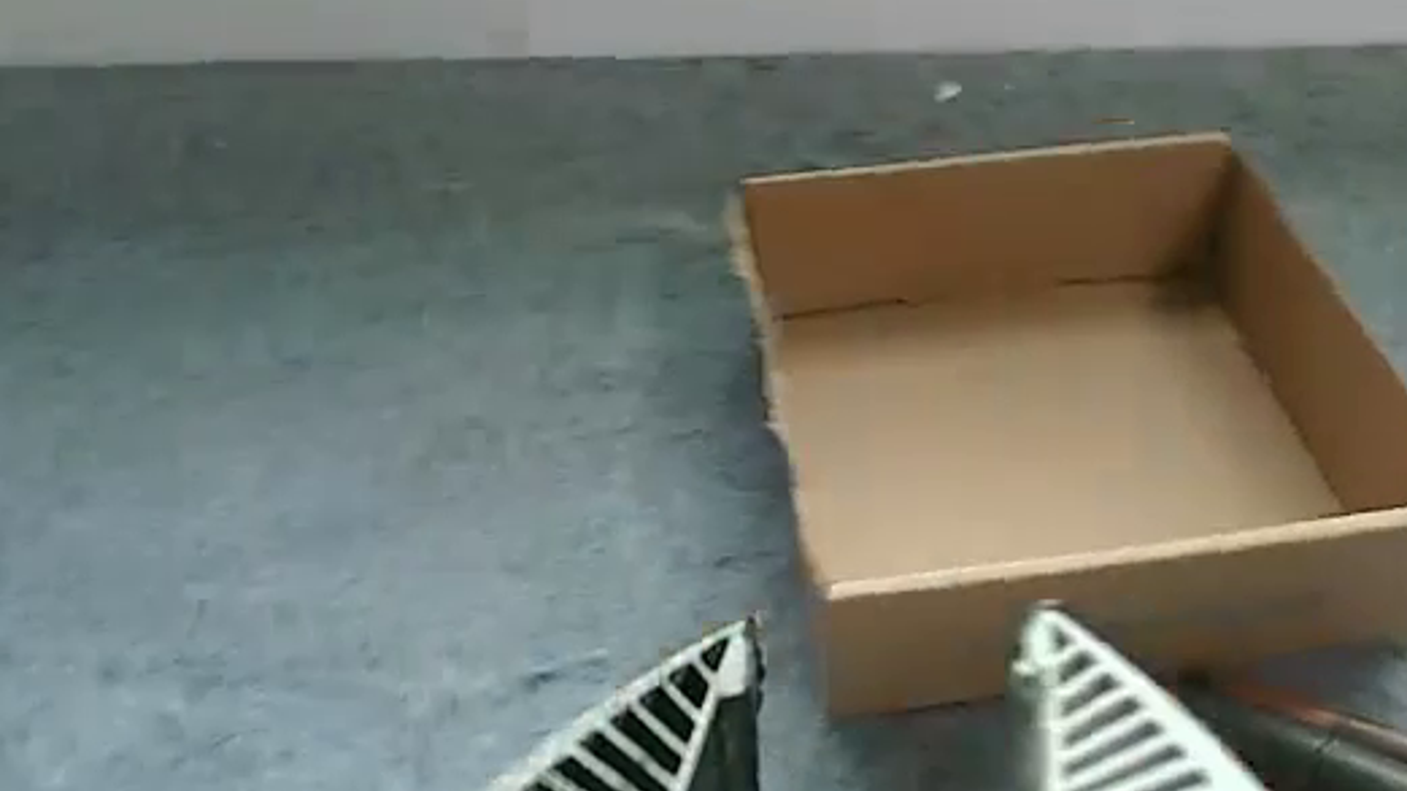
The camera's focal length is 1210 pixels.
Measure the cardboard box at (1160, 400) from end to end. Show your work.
True span ~ 16.1 cm
Endpoints: (787, 448), (1395, 370)
Span in pixels = sqrt((1395 - 787)**2 + (448 - 370)**2) = 613 px
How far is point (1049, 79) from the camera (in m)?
0.483
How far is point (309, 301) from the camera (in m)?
0.402
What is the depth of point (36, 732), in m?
0.295
